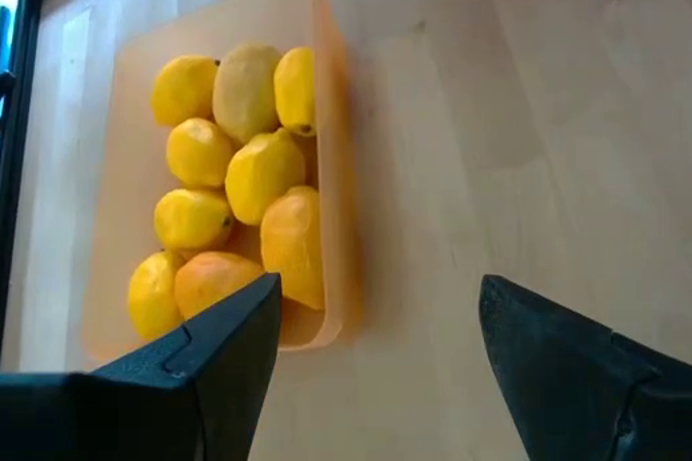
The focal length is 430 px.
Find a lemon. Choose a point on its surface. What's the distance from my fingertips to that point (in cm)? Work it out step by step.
Where the fingertips would meet: at (375, 301), depth ≈ 11.0 cm
Lemon: at (268, 163), depth ≈ 28.1 cm
Forward = object depth − fingertip depth = 28.1 − 11.0 = 17.1 cm
Right of the fingertips ≈ -5.4 cm
Down from the fingertips ≈ -6.0 cm
Distance = √(forward² + right² + down²) = √(17.1² + (-5.4)² + (-6.0)²) = 18.9 cm
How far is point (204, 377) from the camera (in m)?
0.066
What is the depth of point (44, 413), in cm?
3.7
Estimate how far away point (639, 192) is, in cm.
23.0
